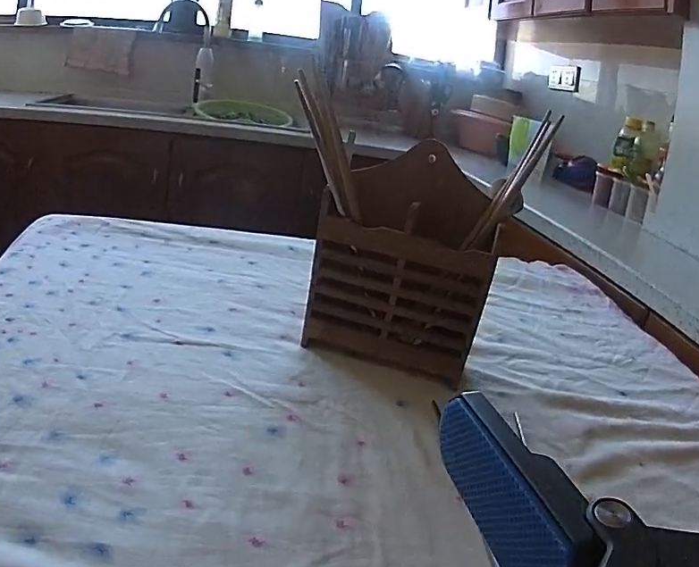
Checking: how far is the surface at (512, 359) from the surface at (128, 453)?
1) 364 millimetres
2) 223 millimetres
1
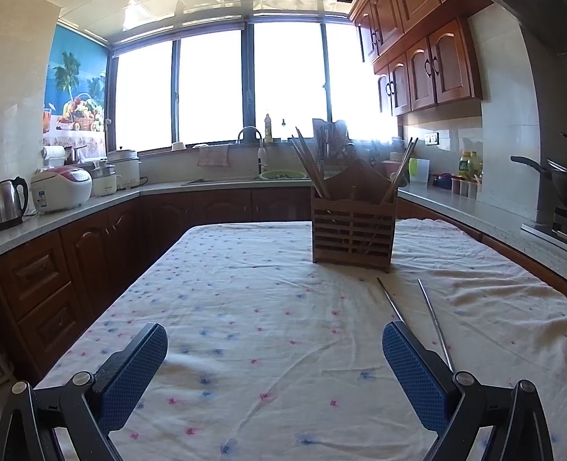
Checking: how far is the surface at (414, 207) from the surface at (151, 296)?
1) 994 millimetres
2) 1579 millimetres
1
